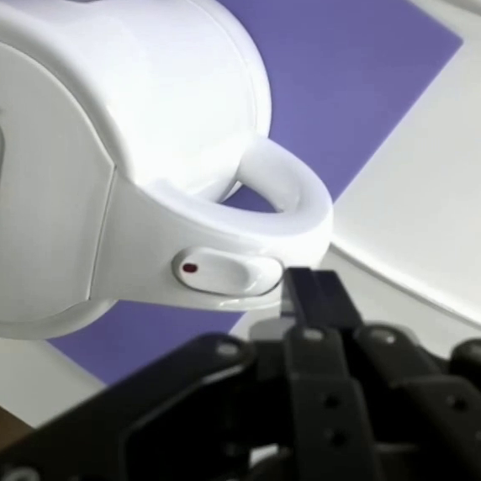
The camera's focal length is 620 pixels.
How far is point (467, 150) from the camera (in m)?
0.328
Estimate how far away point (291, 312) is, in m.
0.148
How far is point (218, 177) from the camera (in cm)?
28.7
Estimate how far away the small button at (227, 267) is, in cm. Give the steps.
Actual span ≈ 1.5 cm
Endpoints: (224, 294), (230, 252)
Apparent span = sqrt((230 - 224)^2 + (294 - 252)^2) = 42 px
Distance = focal length * actual span / apparent span = 620 * 1.5 / 42 = 22.1 cm
